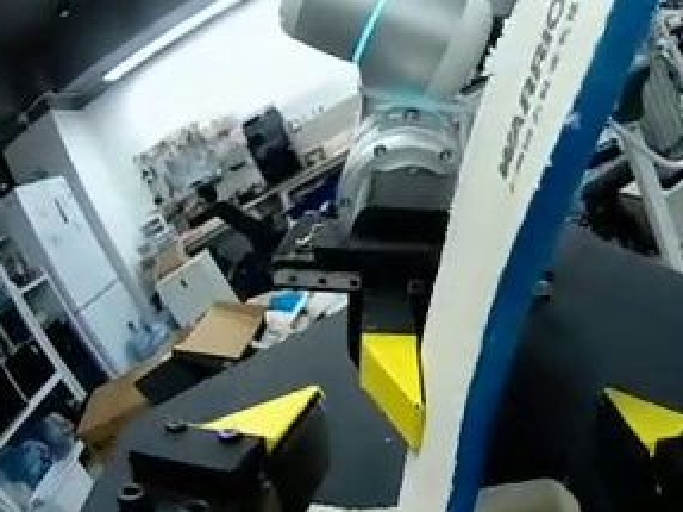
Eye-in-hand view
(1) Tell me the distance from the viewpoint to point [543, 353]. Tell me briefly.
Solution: Around 32.8cm.
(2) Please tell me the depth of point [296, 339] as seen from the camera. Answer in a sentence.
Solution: It's 64.6cm away.
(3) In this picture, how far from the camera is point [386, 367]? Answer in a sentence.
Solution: I'd estimate 16.8cm.
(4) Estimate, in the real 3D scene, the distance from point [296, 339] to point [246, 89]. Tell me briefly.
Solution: roughly 437.0cm
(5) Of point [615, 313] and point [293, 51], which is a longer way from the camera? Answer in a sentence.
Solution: Point [293, 51] is deeper.
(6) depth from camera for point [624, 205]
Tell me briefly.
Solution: About 156.0cm.
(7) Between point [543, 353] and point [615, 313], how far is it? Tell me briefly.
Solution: Close to 5.9cm.
